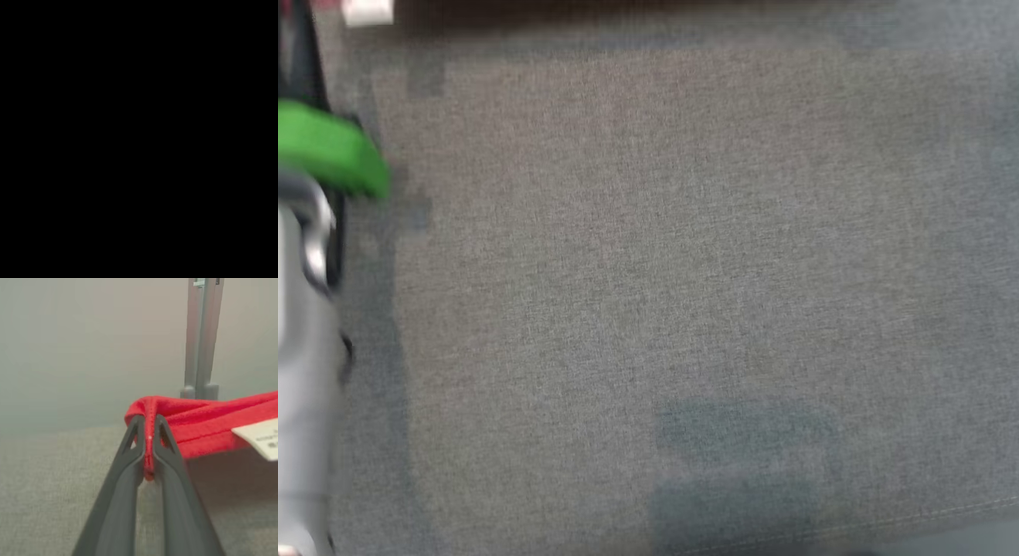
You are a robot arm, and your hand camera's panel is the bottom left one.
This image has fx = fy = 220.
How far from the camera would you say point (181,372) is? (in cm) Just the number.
51.3
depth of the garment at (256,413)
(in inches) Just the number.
5.2
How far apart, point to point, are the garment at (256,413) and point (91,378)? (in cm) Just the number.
41.7
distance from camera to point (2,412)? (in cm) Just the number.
52.3
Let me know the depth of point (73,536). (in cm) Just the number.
15.6
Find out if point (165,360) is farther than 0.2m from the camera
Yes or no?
Yes.
